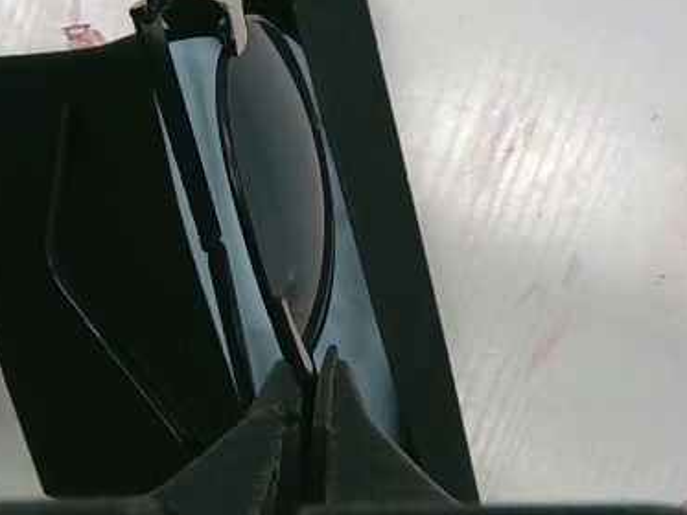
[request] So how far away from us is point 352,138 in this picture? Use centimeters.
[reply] About 17.8cm.
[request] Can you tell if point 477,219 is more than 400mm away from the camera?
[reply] No.
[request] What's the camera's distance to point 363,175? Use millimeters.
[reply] About 179mm.
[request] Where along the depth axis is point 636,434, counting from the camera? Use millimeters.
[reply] About 226mm.
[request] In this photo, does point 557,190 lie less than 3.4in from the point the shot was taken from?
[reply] No.
